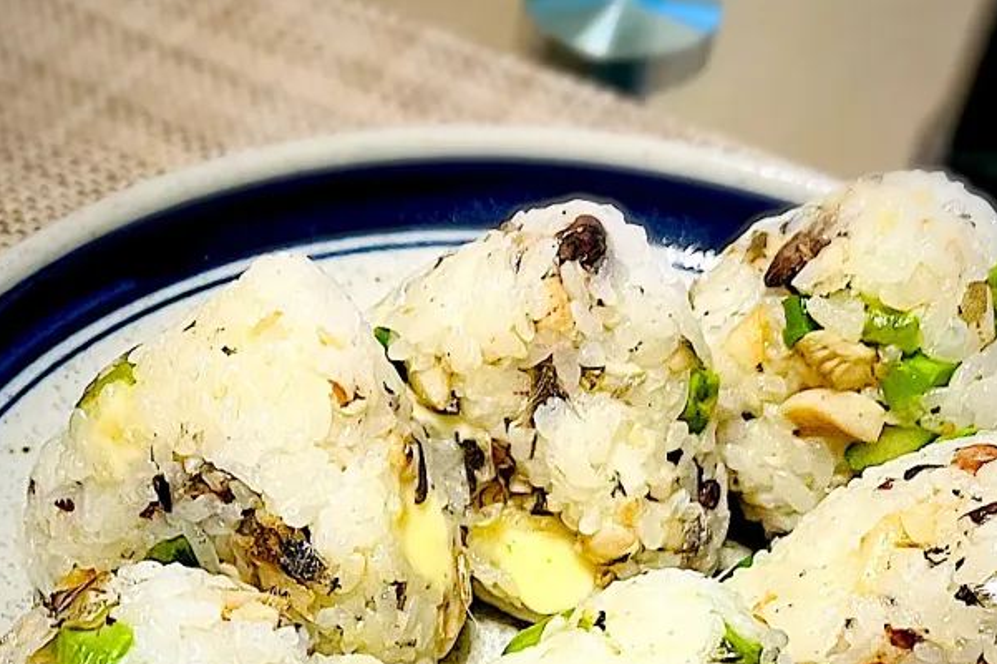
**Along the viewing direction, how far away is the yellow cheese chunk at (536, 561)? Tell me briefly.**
Depth: 354 mm.

